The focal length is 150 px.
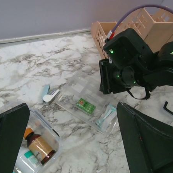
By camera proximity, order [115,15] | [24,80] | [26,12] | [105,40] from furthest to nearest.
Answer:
[115,15], [26,12], [24,80], [105,40]

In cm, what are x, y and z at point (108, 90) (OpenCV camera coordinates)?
(6.2, 1.1, 42.8)

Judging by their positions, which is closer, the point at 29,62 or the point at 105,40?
the point at 105,40

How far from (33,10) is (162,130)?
60.9cm

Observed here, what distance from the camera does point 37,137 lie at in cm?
38.3

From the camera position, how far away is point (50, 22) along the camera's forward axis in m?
0.624

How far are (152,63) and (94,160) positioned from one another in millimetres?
299

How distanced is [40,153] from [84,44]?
47.4 cm

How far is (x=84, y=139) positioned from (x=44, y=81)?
0.235 m

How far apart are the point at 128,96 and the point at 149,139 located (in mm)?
497

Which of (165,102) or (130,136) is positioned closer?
(130,136)

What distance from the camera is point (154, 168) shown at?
3.14 inches

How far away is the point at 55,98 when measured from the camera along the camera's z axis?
49.8cm

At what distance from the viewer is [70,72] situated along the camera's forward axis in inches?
22.42

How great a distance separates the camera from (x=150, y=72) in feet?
0.948

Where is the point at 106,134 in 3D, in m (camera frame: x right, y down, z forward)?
(0.063, 0.149, 0.470)

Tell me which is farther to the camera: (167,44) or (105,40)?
(105,40)

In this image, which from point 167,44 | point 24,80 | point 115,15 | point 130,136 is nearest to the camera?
point 130,136

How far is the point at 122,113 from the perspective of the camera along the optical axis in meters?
0.133

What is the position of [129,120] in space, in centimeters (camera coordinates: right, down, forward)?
(3.2, 2.5, 11.5)

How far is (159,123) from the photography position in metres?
0.092

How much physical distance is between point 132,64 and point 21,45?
46.4 centimetres

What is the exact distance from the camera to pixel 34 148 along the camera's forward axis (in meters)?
0.366
